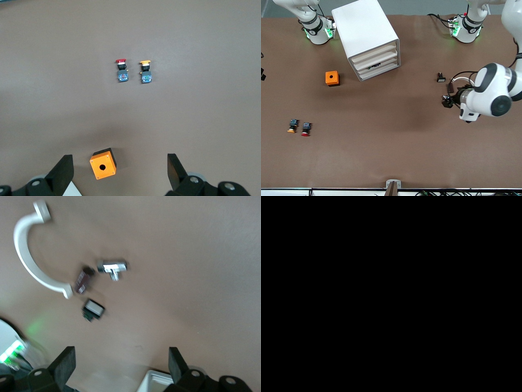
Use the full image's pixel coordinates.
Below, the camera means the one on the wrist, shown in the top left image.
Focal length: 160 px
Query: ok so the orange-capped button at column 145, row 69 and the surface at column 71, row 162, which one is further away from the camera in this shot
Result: The orange-capped button at column 145, row 69
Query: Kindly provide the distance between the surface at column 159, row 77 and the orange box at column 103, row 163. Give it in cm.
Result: 36.9 cm
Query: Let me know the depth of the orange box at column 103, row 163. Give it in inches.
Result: 22.3 in
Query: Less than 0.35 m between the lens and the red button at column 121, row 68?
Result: No
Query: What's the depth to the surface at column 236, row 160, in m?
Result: 0.625 m
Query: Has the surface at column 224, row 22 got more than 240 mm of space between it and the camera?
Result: Yes
